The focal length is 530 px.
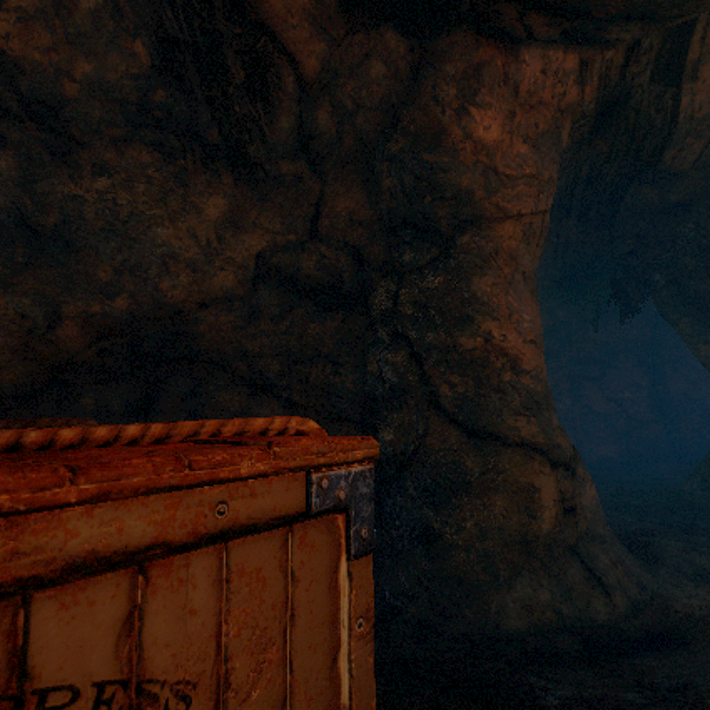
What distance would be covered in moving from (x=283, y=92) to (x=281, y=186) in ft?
2.72

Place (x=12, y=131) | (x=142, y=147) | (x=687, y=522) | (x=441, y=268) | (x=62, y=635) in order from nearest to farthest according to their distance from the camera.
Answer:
(x=62, y=635)
(x=12, y=131)
(x=142, y=147)
(x=441, y=268)
(x=687, y=522)

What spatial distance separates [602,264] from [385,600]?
10775mm

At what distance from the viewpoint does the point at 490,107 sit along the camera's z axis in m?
4.56

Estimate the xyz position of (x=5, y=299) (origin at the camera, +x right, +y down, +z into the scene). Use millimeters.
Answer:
(-2439, -403, 3798)

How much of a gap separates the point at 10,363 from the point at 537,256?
447 centimetres

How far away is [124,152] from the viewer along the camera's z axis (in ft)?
14.5

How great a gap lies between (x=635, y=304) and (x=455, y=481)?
6832 millimetres

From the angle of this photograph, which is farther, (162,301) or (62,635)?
(162,301)

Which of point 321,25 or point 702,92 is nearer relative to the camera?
point 321,25

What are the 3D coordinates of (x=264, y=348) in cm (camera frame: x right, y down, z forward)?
(-87, -9, 523)

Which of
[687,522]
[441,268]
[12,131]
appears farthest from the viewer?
[687,522]

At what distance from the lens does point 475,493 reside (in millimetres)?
4609

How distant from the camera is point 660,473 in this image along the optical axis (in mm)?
12648

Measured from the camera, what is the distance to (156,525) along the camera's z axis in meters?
0.87

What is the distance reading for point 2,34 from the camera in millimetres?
3607

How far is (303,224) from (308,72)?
54.9 inches

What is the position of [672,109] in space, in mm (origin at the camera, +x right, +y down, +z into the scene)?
(3274, -2541, 5253)

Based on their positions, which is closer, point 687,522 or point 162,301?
point 162,301

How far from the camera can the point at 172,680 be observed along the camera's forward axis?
909 mm

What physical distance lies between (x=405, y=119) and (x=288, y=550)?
4.55m

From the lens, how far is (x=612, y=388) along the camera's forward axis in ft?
47.7

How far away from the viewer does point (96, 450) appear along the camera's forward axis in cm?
107
